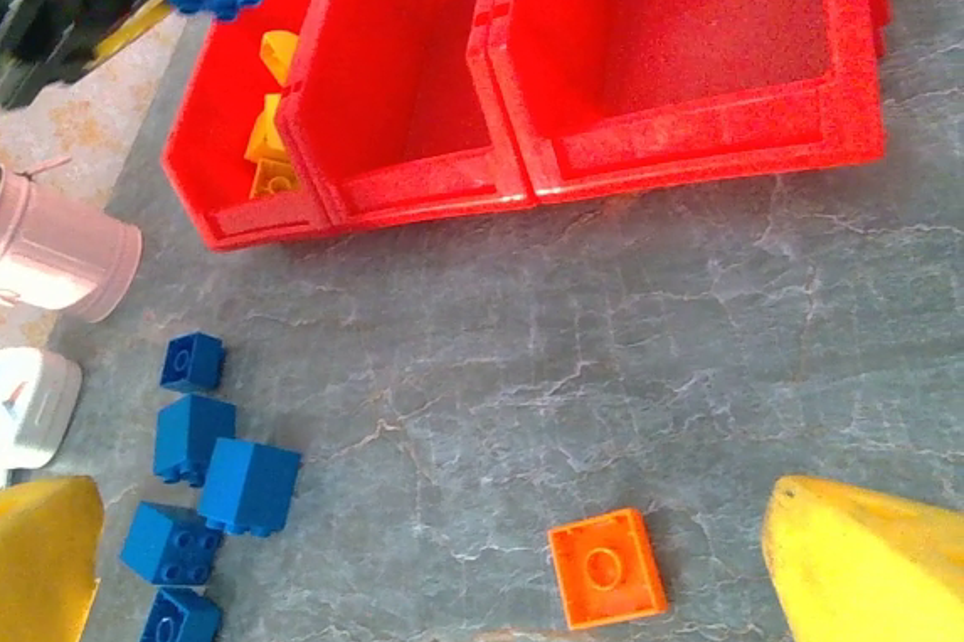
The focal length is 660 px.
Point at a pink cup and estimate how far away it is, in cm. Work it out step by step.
Location: (46, 251)
Opposite edges: (27, 303), (74, 201)
Size in pixels = sqrt((74 - 27)^2 + (303 - 201)^2) = 112 px
Actual size ≈ 8.8 cm
Depth = focal length * actual size / size in pixels = 660 * 8.8 / 112 = 51.9 cm
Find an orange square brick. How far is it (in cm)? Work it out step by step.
Location: (603, 557)
Opposite edges: (559, 579), (653, 559)
Size in pixels = sqrt((653 - 559)^2 + (579 - 559)^2) = 96 px
Actual size ≈ 3.3 cm
Depth = focal length * actual size / size in pixels = 660 * 3.3 / 96 = 22.7 cm
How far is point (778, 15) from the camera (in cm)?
26.5
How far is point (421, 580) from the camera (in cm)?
27.2
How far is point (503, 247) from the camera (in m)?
0.312
